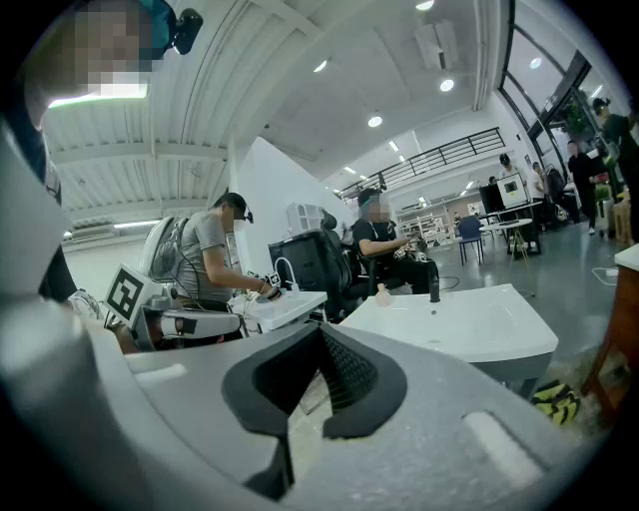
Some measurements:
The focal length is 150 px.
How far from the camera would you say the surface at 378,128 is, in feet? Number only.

14.9

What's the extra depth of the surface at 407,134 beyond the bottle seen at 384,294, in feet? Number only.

12.0

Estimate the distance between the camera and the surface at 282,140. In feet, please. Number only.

15.9

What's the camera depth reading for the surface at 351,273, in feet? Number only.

4.2

